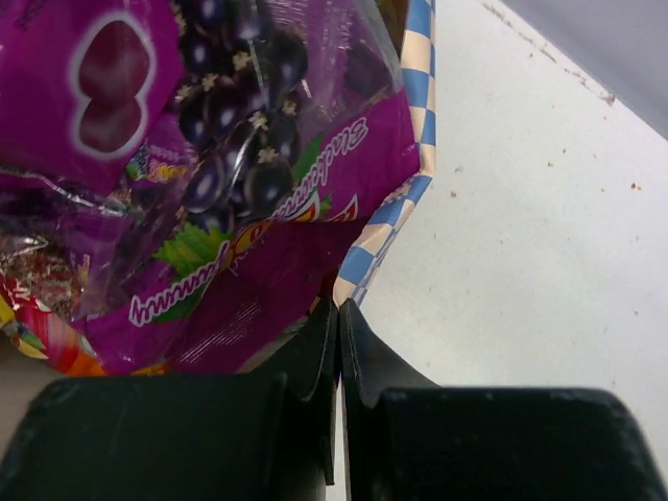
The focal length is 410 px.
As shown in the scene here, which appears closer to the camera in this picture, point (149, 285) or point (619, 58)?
point (149, 285)

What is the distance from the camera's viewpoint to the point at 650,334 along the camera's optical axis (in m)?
0.452

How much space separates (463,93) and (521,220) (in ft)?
0.480

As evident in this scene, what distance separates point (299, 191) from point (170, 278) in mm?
51

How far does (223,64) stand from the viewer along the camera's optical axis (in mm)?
123

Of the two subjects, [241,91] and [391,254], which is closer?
[241,91]

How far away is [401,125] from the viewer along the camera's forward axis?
15.4 cm

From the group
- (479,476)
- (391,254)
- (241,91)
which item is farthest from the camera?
(391,254)

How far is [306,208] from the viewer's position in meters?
0.146

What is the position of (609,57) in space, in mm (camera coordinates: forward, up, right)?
(438, 215, 288)

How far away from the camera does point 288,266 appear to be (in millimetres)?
167

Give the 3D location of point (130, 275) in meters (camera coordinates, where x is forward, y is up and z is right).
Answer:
(0.131, -0.006, -0.068)

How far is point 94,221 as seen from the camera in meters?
0.127

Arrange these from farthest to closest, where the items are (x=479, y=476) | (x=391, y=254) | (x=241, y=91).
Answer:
(x=391, y=254) > (x=241, y=91) > (x=479, y=476)

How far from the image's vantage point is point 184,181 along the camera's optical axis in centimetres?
12.6

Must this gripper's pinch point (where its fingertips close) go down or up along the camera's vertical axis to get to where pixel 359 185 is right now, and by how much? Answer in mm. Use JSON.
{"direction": "up", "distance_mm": 45}

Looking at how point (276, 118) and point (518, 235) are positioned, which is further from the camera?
point (518, 235)

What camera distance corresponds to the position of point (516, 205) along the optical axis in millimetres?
431

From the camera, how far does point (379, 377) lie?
78mm

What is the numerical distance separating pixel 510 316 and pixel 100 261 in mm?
394

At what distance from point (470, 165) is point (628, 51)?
0.202 metres

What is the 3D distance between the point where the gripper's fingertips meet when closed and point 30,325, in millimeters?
126

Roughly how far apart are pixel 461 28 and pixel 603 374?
40.0cm

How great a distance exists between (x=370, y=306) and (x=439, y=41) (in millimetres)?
283

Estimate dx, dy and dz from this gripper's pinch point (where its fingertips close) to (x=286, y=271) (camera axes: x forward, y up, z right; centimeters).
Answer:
(1.7, 1.2, -2.1)

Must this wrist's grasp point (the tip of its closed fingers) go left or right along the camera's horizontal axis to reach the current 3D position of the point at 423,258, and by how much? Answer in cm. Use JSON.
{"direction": "right", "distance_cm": 8.3}

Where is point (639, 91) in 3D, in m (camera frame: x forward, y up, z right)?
(0.450, 0.184, 0.330)
